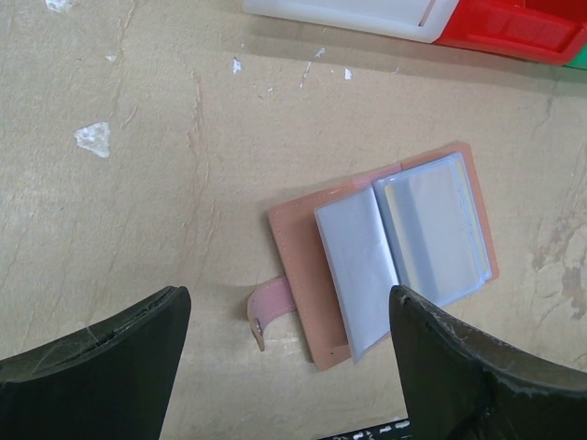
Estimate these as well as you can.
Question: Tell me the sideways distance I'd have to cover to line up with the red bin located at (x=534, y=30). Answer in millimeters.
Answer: Right by 155 mm.

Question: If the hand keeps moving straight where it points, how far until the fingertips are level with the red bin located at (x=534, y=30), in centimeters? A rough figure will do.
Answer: 19 cm.

